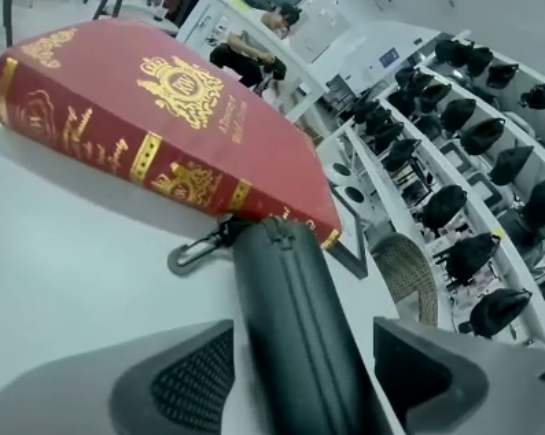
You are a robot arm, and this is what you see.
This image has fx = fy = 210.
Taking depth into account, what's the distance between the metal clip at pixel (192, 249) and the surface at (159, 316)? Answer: About 0.044 meters
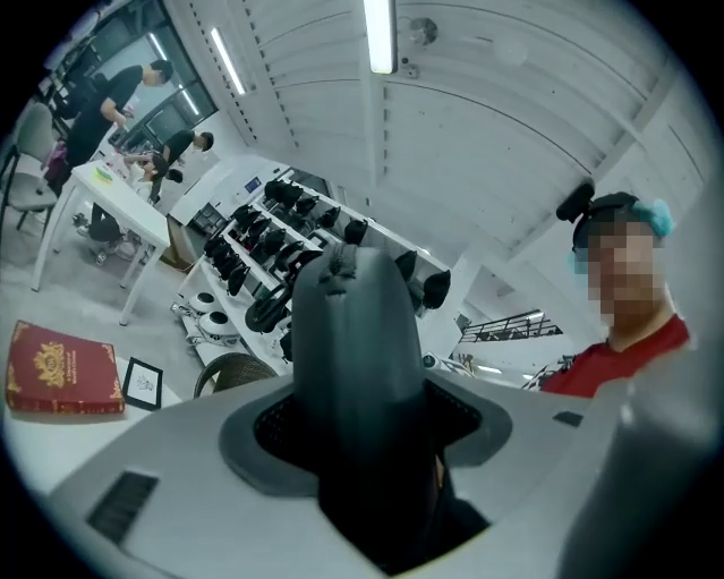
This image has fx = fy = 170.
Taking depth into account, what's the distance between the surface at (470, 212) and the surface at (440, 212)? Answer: About 0.408 meters
